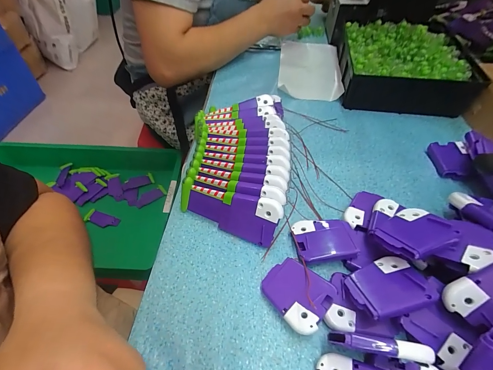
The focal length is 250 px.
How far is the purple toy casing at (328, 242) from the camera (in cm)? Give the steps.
Edges: (294, 242), (356, 242)
True span: about 6.6 cm
Span in pixels = 356 - 294 = 62 px
Depth = focal length * true span / span in pixels = 250 * 6.6 / 62 = 26.6 cm
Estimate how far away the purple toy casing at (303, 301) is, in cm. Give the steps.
Edges: (265, 276), (323, 316)
True span: about 6.7 cm
Span in pixels = sqrt((323 - 265)^2 + (316 - 276)^2) = 70 px
Depth = focal length * true span / span in pixels = 250 * 6.7 / 70 = 23.9 cm
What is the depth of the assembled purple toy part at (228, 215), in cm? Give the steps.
Edges: (189, 197), (277, 226)
True span: about 10.5 cm
Span in pixels = sqrt((277 - 189)^2 + (226 - 197)^2) = 93 px
Depth = focal length * true span / span in pixels = 250 * 10.5 / 93 = 28.2 cm
